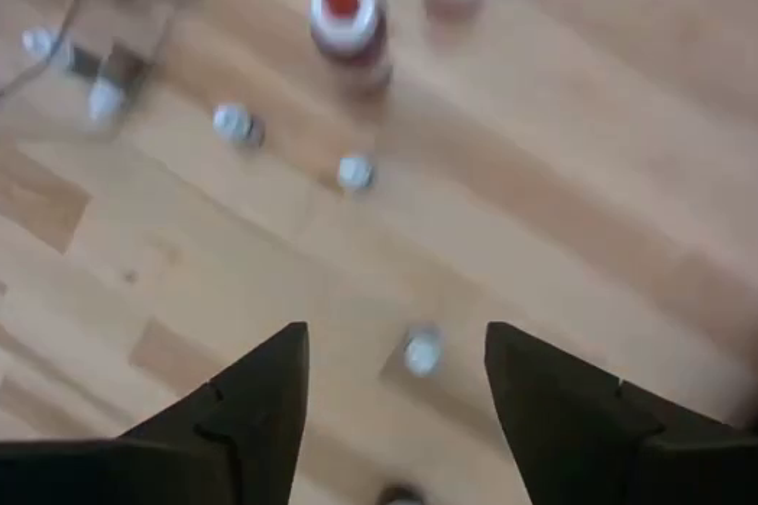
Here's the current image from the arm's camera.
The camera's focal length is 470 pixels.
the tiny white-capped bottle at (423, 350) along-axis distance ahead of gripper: 144 mm
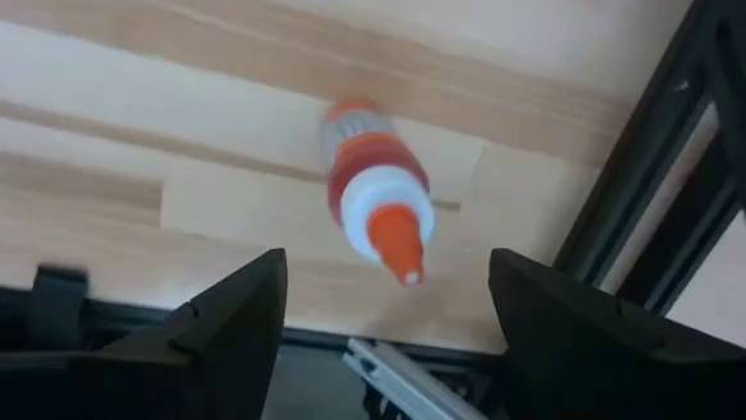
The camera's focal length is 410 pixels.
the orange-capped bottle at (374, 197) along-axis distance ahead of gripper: 17 mm
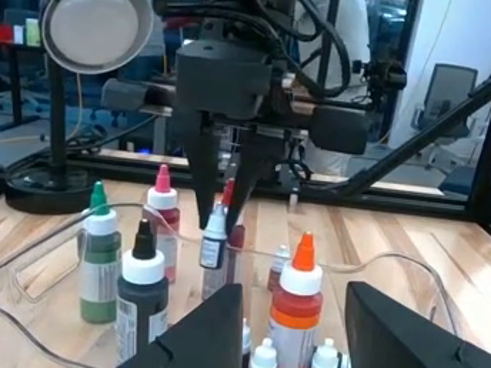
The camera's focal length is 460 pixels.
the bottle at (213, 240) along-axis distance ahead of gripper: 221 mm
